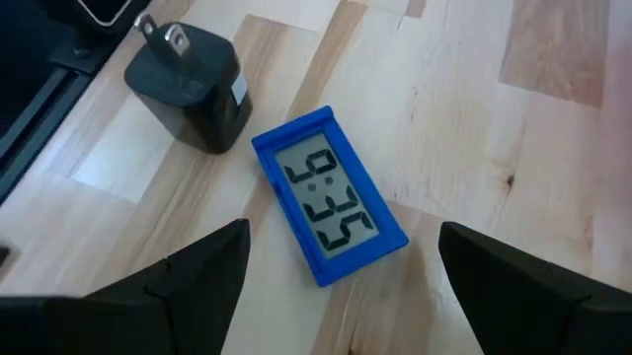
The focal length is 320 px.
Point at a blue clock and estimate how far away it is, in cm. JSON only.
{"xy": [330, 193], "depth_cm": 12.1}
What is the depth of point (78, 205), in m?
0.134
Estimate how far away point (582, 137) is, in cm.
14.0
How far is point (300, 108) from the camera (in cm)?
14.8
